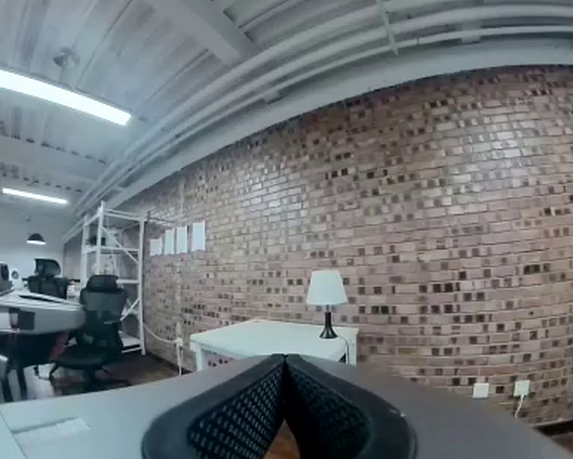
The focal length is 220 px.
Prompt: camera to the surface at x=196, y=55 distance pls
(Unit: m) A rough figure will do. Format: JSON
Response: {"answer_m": 1.7}

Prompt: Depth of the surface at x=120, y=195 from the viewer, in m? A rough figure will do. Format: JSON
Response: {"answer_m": 3.6}

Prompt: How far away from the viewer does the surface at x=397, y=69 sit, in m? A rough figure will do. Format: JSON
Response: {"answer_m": 1.4}

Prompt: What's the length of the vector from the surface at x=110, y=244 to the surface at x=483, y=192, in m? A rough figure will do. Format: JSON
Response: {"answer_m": 3.9}

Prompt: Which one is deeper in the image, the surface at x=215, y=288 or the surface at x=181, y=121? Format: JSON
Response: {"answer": "surface at x=181, y=121"}

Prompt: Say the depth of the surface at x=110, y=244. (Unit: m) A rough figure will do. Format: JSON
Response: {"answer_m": 2.6}

